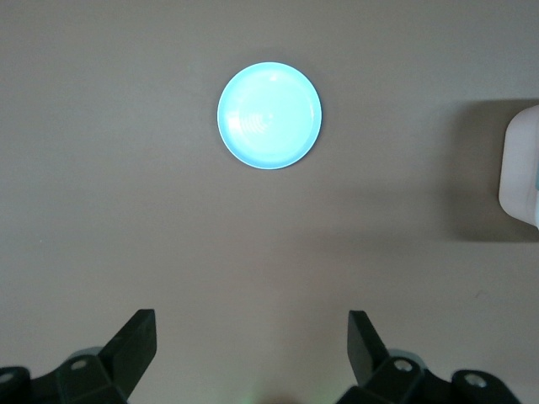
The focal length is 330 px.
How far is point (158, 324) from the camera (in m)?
0.682
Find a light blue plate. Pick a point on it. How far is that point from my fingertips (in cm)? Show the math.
Where the fingertips would meet: pixel (251, 328), depth ≈ 16.4 cm
Light blue plate: pixel (270, 109), depth ≈ 58.8 cm
Ahead = object depth - fingertip depth = 58.8 - 16.4 = 42.4 cm
Right of the fingertips ≈ 0.8 cm
Down from the fingertips ≈ -23.5 cm
Total distance = √(ahead² + right² + down²) = √(42.4² + 0.8² + (-23.5)²) = 48.5 cm
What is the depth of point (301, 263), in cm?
64.1
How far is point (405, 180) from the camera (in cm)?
60.3
